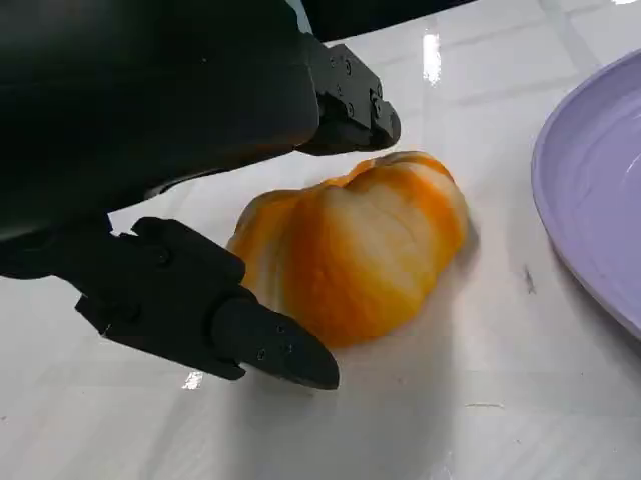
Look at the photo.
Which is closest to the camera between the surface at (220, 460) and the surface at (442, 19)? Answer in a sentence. The surface at (220, 460) is in front.
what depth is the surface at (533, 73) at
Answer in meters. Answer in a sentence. The surface at (533, 73) sits about 0.246 metres away.
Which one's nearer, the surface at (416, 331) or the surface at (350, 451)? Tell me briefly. The surface at (350, 451), it seems.
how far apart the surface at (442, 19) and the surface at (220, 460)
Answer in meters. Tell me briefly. Roughly 0.386 metres in a straight line.
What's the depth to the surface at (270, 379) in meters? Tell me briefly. 0.156 metres from the camera.
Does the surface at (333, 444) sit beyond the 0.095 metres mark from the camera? yes
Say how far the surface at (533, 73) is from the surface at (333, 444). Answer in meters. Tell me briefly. Somewhere around 0.246 metres.
